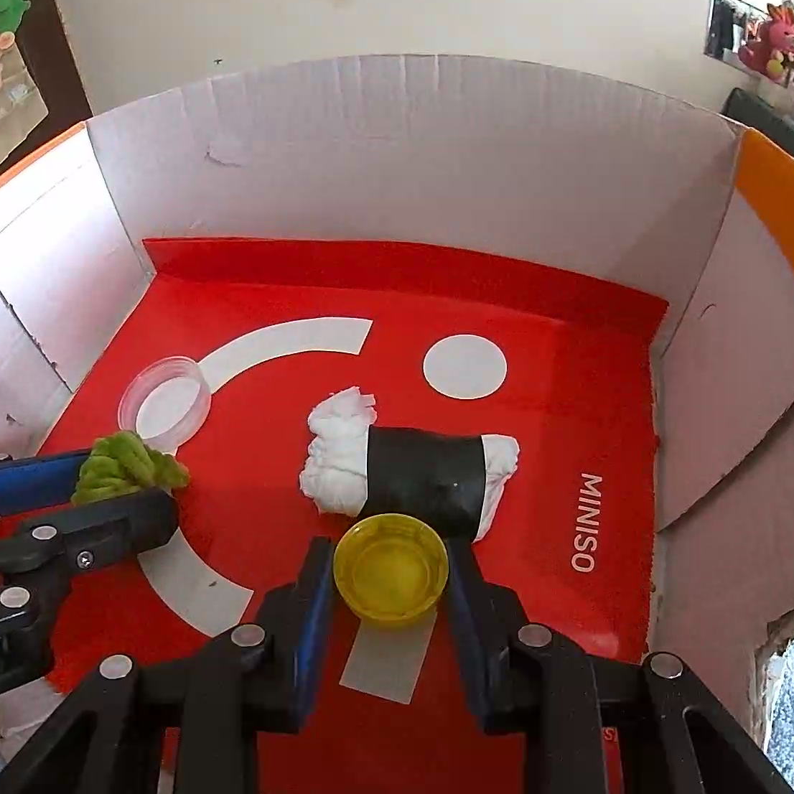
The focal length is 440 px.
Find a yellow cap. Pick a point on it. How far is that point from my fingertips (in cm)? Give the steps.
Where the fingertips would meet: at (390, 560), depth ≈ 12.9 cm
Yellow cap: at (391, 573), depth ≈ 11.9 cm
Ahead = object depth − fingertip depth = 11.9 − 12.9 = -1.0 cm
Right of the fingertips ≈ 0.0 cm
Down from the fingertips ≈ 0.1 cm
Total distance = √(ahead² + right² + down²) = √((-1.0)² + 0.0² + 0.1²) = 1.0 cm
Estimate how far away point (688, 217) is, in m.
0.11
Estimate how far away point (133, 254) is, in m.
0.20
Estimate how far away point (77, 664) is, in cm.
11.0
